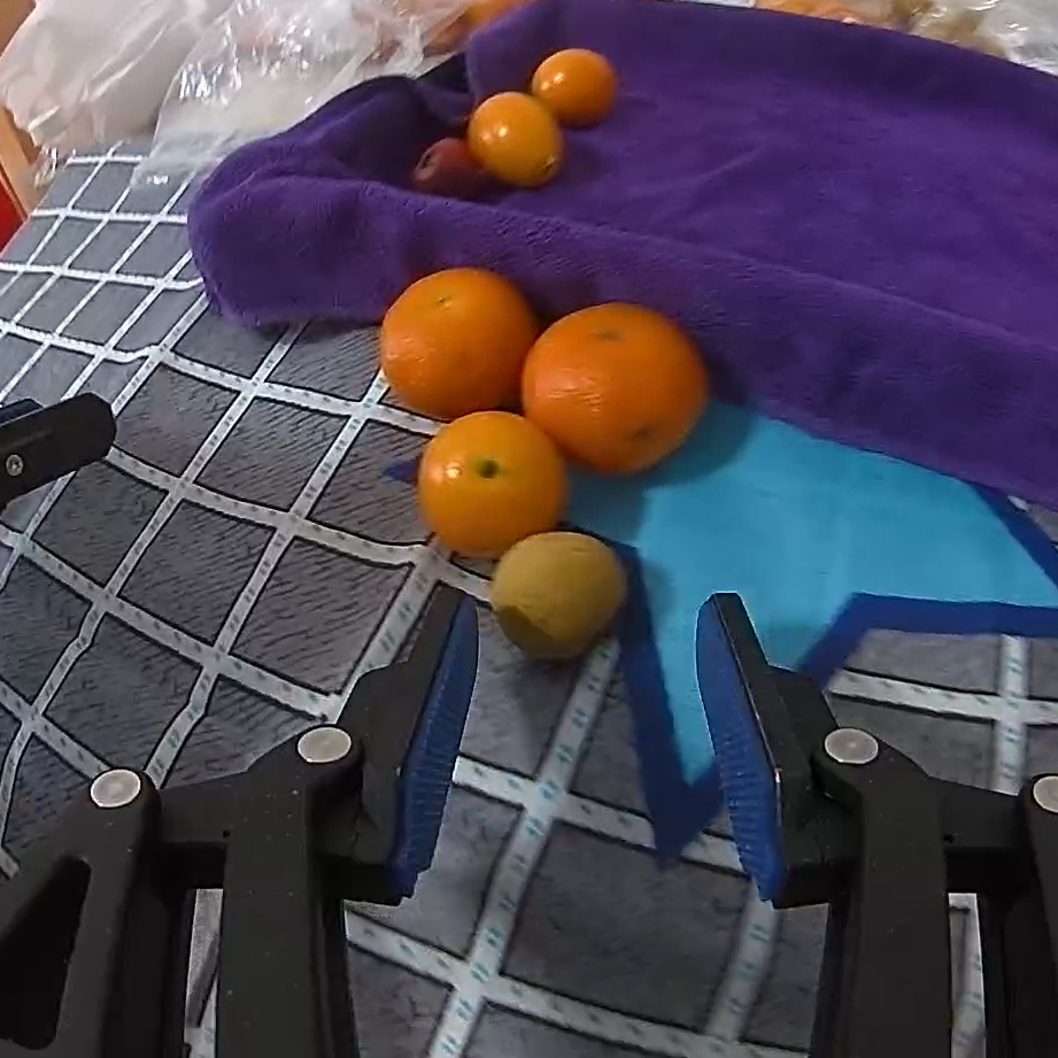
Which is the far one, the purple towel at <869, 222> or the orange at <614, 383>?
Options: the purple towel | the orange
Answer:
the purple towel
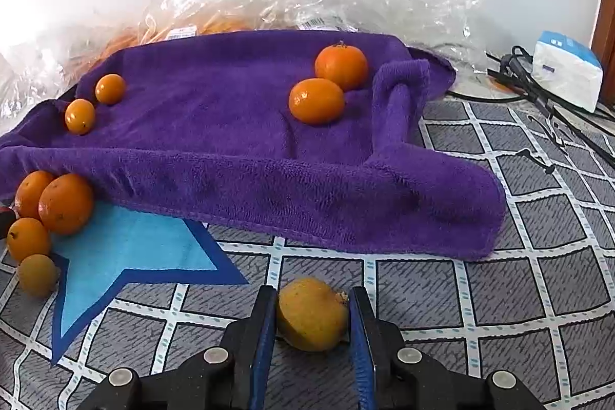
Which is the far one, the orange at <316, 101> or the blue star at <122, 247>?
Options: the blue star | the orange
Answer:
the orange
